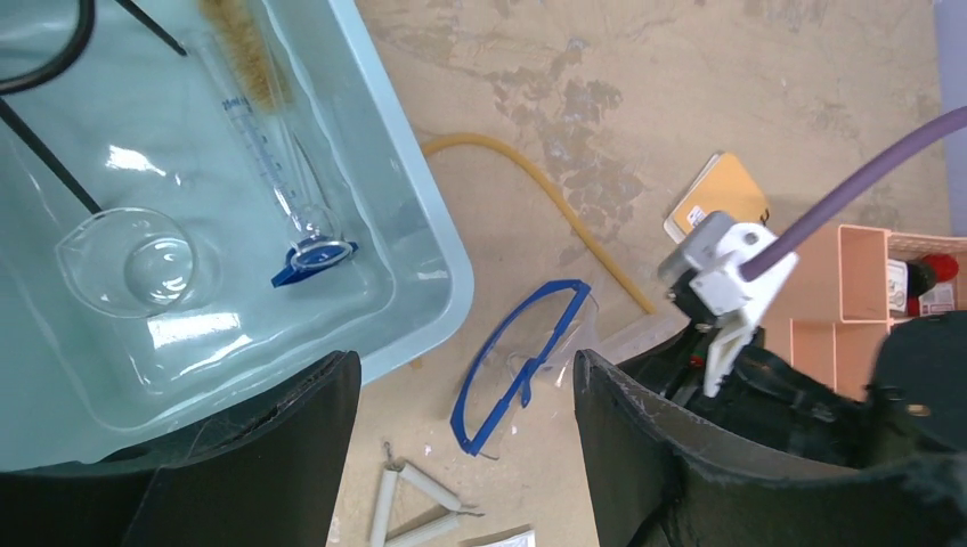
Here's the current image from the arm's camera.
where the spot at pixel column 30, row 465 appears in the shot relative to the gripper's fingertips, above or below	below
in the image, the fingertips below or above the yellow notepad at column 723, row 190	below
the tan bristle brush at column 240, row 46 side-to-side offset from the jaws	left by 15.8 cm
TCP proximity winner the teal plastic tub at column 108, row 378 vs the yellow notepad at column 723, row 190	the teal plastic tub
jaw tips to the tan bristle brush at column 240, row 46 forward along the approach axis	24.8 cm
